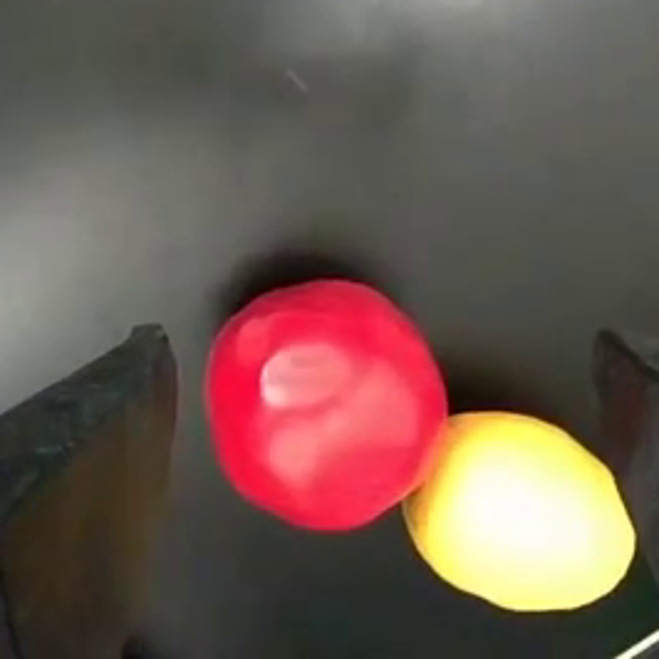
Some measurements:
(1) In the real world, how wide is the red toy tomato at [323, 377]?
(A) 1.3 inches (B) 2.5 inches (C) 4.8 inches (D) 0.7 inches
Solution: B
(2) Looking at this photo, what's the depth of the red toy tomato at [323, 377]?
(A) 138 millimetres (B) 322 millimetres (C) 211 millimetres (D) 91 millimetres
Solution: C
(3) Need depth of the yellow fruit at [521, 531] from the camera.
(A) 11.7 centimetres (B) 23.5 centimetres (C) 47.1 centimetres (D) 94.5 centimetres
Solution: B
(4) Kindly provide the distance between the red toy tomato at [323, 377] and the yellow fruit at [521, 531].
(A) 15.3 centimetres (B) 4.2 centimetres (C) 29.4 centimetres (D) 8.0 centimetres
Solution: D
